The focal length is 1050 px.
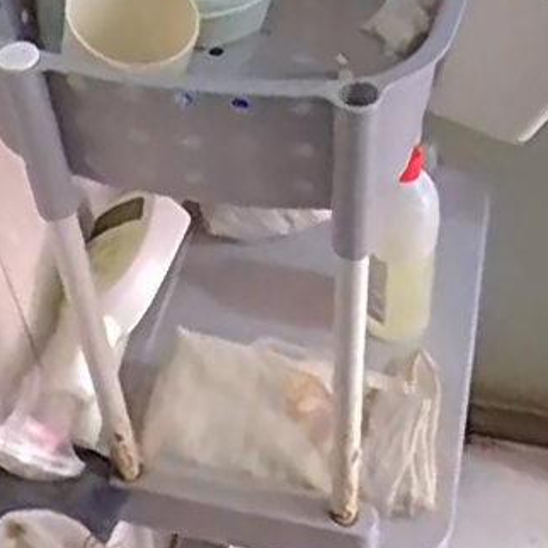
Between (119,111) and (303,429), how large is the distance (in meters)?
0.38

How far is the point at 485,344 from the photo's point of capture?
4.652 ft

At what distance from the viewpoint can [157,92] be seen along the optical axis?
1.707 ft

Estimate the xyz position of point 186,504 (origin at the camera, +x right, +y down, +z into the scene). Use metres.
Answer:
(-0.067, 0.176, 0.807)

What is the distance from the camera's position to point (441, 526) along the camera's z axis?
32.76 inches

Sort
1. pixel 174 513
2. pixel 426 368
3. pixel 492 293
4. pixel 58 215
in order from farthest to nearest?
pixel 492 293, pixel 426 368, pixel 174 513, pixel 58 215

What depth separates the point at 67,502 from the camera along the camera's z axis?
2.536 ft

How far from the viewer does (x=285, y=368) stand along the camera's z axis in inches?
34.41

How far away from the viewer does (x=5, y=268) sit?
2.463ft

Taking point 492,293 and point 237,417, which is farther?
point 492,293

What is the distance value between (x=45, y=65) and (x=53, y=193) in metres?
0.08

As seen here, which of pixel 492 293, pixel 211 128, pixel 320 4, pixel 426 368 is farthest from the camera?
pixel 492 293

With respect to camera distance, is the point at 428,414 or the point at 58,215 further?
the point at 428,414

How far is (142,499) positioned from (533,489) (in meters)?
0.79

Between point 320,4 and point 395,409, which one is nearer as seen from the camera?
point 320,4

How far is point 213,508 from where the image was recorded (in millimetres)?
811

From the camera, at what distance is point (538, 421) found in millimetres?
1480

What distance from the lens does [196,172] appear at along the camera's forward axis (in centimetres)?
55.6

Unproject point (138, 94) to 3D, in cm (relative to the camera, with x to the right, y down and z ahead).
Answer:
(-6.8, -9.1, 52.3)

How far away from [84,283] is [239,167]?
0.16m

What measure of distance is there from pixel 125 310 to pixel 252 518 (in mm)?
191

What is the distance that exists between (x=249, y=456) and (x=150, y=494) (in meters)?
0.08

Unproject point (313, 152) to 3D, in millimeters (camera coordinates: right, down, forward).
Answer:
(21, -63, 543)
